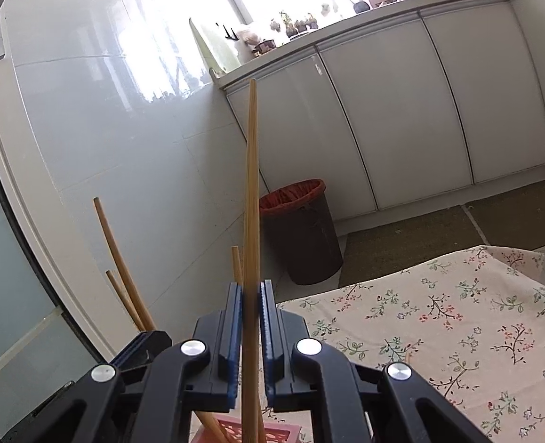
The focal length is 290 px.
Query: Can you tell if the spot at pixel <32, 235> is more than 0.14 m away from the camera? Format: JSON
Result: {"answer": true}
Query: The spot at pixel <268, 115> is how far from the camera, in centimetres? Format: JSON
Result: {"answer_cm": 103.3}
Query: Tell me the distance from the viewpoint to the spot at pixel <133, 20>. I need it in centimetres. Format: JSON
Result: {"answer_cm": 66.7}
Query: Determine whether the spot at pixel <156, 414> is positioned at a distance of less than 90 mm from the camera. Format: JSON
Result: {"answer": true}
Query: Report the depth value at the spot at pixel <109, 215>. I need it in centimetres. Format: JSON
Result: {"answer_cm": 52.2}
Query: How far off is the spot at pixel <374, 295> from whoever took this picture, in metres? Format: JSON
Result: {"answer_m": 0.373}
